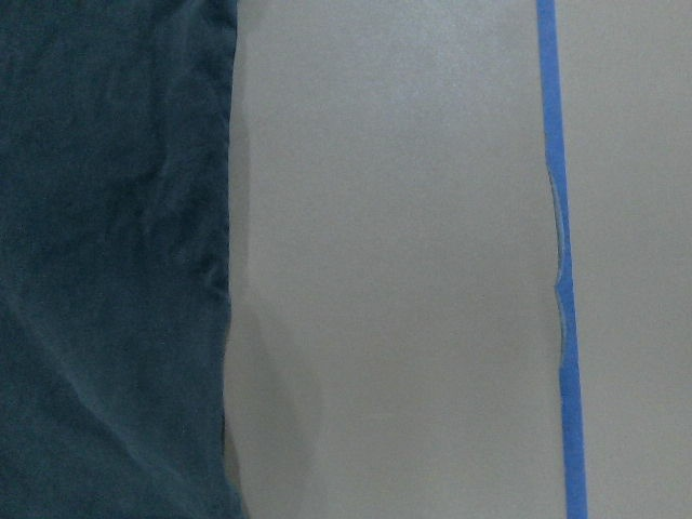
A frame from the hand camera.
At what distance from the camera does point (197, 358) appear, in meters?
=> I'd estimate 0.241 m.
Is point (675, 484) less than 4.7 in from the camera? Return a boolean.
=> false
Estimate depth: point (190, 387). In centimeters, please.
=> Approximately 23.8 cm.
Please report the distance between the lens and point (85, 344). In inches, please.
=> I'd say 9.6 in.
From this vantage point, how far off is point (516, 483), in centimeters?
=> About 24.0 cm.
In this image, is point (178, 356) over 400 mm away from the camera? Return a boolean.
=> false
